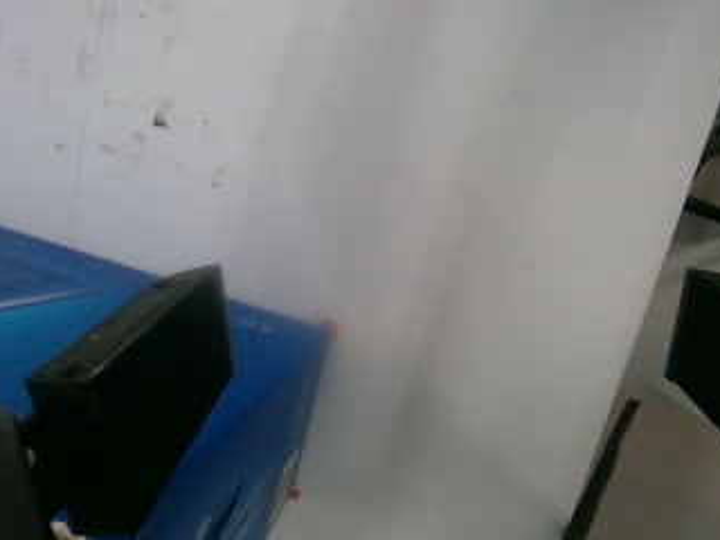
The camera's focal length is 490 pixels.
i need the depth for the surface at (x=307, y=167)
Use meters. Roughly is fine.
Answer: About 0.24 meters
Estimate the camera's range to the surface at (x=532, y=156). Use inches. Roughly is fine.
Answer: About 9 inches
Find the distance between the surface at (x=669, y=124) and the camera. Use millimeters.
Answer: About 209 millimeters
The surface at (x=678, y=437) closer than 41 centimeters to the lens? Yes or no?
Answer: No
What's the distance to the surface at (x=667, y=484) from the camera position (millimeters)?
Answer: About 840 millimeters
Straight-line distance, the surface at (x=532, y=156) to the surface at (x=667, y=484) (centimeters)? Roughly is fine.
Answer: About 90 centimeters
